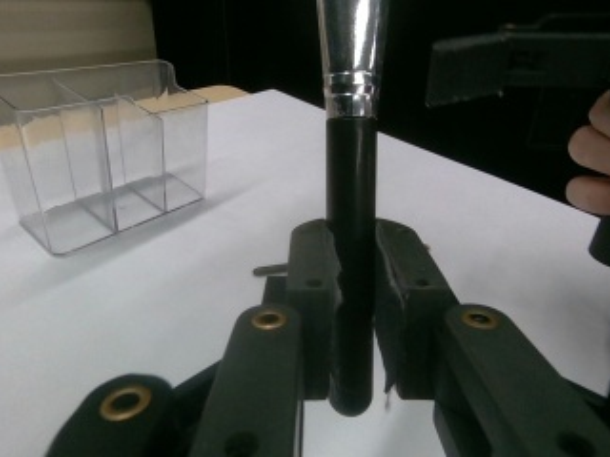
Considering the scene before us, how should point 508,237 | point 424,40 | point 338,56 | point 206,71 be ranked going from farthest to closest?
point 206,71 → point 424,40 → point 508,237 → point 338,56

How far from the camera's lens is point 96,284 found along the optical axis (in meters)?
0.258

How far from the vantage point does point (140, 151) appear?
281 millimetres

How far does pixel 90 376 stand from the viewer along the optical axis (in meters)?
0.208

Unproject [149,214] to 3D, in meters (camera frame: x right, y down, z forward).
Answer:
(-0.118, -0.011, 0.315)

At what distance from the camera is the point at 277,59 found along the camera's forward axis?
118.8cm

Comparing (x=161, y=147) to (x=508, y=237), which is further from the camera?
(x=508, y=237)

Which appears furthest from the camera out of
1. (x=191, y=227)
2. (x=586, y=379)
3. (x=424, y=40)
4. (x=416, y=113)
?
(x=416, y=113)

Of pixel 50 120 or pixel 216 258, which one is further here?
pixel 216 258

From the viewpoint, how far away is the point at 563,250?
37.8cm

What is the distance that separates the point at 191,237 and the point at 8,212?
0.132 m

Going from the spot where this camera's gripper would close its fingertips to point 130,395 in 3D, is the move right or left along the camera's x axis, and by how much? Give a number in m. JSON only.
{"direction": "left", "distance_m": 0.036}

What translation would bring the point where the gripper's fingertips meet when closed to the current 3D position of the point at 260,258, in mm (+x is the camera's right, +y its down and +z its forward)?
(-44, 14, 191)

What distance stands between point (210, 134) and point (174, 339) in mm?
287

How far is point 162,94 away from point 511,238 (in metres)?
0.329

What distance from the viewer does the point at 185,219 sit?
328 mm

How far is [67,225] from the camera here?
266 mm

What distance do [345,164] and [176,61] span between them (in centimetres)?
143.6

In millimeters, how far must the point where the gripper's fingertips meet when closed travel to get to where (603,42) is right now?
144

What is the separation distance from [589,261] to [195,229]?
1.142 feet

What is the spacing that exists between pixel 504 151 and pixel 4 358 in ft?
2.891

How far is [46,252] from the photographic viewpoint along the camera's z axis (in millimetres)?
275

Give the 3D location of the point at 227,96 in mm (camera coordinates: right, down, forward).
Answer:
(-118, -202, 632)

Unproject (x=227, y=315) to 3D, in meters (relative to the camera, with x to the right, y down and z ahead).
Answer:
(-0.047, 0.053, 0.255)

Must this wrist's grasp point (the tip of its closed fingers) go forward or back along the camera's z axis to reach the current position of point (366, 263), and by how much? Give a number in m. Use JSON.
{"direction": "back", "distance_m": 0.026}

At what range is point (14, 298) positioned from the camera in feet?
0.790

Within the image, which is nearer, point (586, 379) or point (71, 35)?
point (586, 379)
